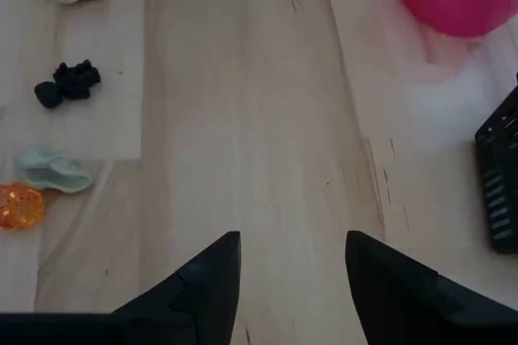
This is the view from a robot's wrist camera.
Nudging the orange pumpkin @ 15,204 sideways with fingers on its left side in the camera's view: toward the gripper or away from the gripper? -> Toward the gripper
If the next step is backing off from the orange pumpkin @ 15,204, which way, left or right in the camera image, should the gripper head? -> Right
